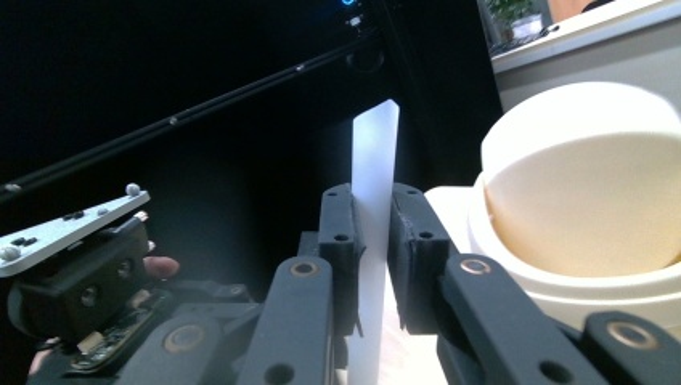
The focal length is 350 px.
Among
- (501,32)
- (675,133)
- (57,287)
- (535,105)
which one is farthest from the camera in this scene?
(501,32)

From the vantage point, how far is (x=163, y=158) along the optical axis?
1.201 meters

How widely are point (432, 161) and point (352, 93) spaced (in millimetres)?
575

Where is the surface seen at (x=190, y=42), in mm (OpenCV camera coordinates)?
(-540, -541, 1254)

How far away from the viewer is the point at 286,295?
2.53 inches

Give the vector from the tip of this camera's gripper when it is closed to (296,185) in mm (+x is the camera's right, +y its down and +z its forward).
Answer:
(-198, -36, 1408)

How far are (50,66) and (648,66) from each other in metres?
1.932

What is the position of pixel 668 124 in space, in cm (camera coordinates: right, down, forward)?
(15.5, -3.2, 16.3)

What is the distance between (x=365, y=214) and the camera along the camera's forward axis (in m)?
0.106

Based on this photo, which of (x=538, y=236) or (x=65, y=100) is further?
(x=65, y=100)

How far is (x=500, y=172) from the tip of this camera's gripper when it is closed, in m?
0.119

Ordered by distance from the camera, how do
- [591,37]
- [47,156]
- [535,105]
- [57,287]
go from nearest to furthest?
[57,287] < [535,105] < [47,156] < [591,37]

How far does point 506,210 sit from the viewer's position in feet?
0.651

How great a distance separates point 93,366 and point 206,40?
136.9 cm

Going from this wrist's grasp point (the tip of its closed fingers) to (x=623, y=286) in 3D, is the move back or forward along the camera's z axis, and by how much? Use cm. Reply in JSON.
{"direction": "forward", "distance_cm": 3.4}

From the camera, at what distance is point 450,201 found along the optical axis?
0.634 m

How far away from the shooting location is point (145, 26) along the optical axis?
46.20 inches

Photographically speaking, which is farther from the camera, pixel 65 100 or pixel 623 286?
pixel 65 100

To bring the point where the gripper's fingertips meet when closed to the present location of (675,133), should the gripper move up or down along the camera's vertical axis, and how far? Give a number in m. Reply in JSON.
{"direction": "up", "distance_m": 0.033}

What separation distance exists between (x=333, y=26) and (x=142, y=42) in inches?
32.23

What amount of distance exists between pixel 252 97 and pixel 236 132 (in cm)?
15.9

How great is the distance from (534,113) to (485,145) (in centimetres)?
3.4

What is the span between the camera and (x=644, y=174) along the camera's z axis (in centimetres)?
16.3

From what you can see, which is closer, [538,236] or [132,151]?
[538,236]

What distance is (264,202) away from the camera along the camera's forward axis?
1.440m

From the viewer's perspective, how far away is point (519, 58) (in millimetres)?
1539

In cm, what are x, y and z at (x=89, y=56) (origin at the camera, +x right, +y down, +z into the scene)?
(-78.4, -42.3, 108.3)
